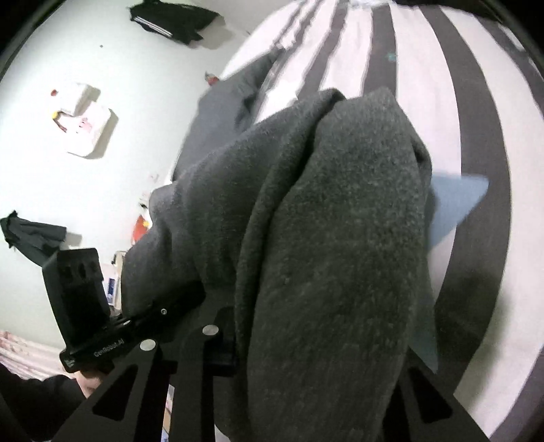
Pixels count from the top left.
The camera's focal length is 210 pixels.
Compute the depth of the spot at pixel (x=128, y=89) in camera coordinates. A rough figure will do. 1.13m
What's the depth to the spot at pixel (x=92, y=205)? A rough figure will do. 1.21m
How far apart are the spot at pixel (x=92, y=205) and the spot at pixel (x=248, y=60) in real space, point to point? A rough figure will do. 1.58m
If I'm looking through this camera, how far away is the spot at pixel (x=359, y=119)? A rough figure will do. 0.08m
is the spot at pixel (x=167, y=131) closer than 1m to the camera Nope
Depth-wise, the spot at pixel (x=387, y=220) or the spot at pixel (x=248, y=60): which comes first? The spot at pixel (x=387, y=220)
